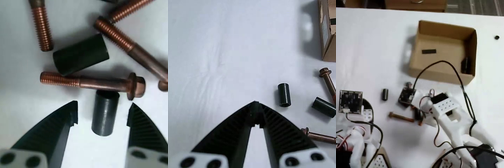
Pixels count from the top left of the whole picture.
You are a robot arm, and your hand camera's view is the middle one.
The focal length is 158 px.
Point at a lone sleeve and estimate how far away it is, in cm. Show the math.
Position in the image: (284, 94)
Edge pixels: (282, 83), (285, 106)
Apparent span = sqrt((285 - 282)**2 + (106 - 83)**2) = 23 px
Actual span ~ 3.9 cm
Depth = focal length * actual span / apparent span = 158 * 3.9 / 23 = 26.8 cm
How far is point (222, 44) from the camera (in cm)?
32.9
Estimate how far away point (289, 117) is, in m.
0.242
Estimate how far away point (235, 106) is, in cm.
25.6
